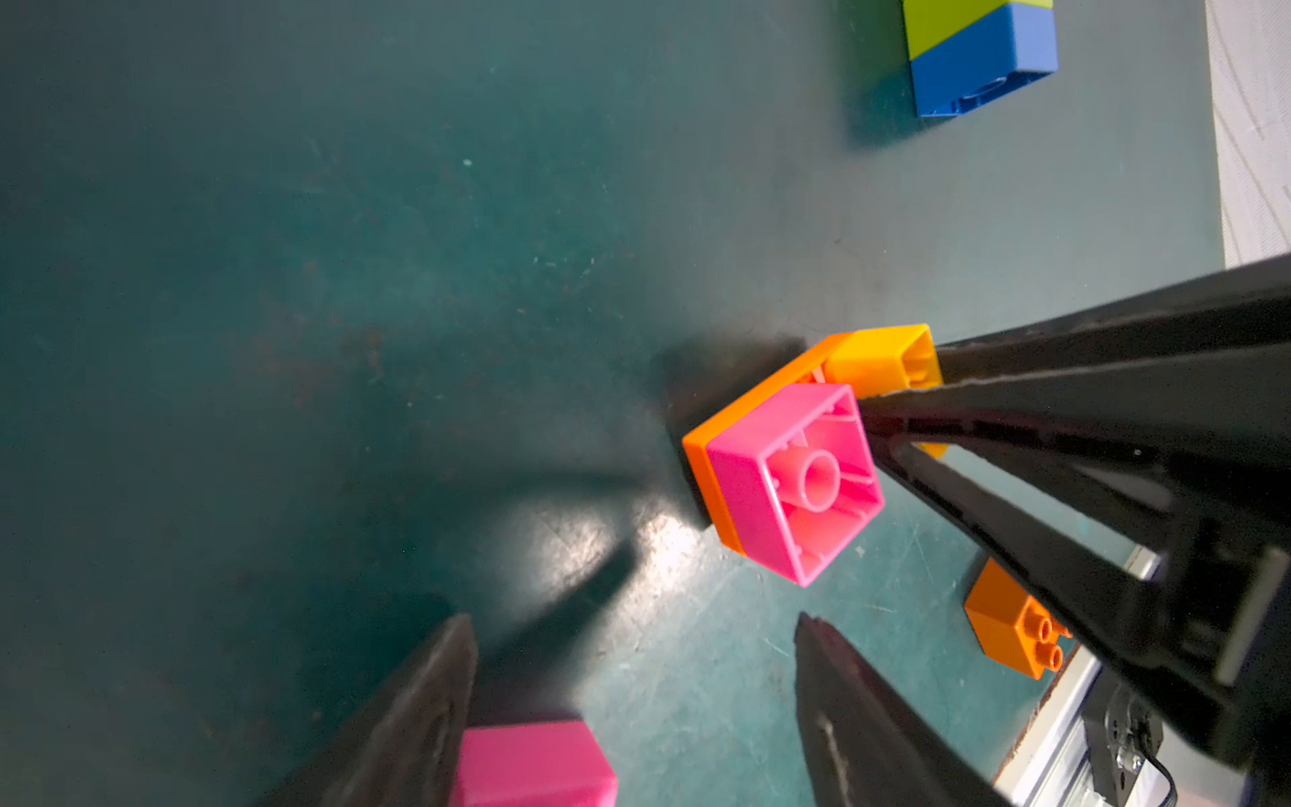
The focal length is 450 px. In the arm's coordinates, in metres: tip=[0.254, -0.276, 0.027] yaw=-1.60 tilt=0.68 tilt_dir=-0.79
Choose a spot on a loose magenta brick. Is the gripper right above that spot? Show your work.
Loose magenta brick: pixel (536, 764)
Where the gripper would land: (609, 617)
Error right in the image ≈ -0.021 m
Error up in the image ≈ -0.018 m
Image right, in the arm's axes = (cos(yaw), sin(yaw)) = (cos(-1.60), sin(-1.60)) = (-0.029, -1.000)
Image up, in the arm's axes = (-sin(yaw), cos(yaw)) = (1.000, -0.029)
Move = error right × image right + error up × image up = -0.021 × (-0.029, -1.000) + (-0.018) × (1.000, -0.029) = (-0.017, 0.022) m
Target = tip + move = (0.254, -0.276) + (-0.017, 0.022) = (0.237, -0.254) m
Distance to move = √((-0.017)² + 0.022²) = 0.028 m
Lined up (within 0.02 m)? 0.028 ≥ 0.02, so no
